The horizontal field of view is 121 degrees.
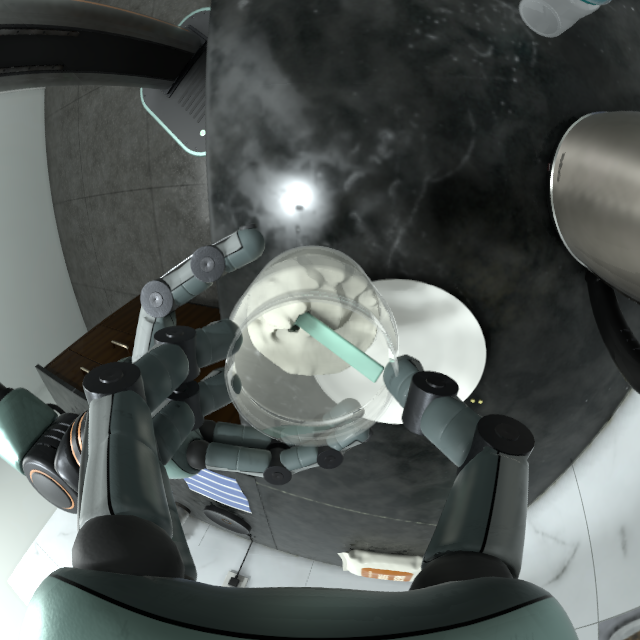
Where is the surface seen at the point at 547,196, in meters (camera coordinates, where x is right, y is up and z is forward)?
(0.204, 0.111, 0.201)

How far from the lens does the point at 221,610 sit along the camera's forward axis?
0.021 meters

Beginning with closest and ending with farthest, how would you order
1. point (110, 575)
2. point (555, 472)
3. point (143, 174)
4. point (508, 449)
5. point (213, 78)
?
1. point (110, 575)
2. point (508, 449)
3. point (213, 78)
4. point (555, 472)
5. point (143, 174)

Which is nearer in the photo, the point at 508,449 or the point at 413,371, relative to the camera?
the point at 508,449

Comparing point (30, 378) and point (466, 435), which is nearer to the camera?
point (466, 435)

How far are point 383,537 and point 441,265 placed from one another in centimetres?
71.4

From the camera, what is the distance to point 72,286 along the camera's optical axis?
1698 millimetres

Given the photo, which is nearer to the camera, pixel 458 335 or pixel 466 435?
pixel 466 435

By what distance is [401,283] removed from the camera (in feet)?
0.900

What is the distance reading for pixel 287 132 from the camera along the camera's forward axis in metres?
0.245

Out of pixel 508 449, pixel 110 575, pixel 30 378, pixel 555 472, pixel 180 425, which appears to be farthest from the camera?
pixel 30 378

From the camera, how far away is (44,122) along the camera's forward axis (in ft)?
3.478

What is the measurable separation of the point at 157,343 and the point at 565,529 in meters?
0.617

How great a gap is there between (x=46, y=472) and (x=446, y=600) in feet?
0.862

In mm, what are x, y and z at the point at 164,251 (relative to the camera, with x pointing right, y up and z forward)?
(-755, 333, 1309)

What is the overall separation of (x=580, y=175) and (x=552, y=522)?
56.2cm

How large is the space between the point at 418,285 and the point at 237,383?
0.665 ft

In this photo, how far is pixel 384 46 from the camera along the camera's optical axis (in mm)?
181

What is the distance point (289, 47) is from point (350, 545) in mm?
1057

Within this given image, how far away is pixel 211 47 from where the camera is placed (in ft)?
0.679

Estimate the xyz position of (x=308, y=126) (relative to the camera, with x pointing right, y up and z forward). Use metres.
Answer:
(-0.011, 0.177, 0.238)

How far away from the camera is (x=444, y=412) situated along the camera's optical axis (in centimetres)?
8.9

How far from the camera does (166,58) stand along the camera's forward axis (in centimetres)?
53.0
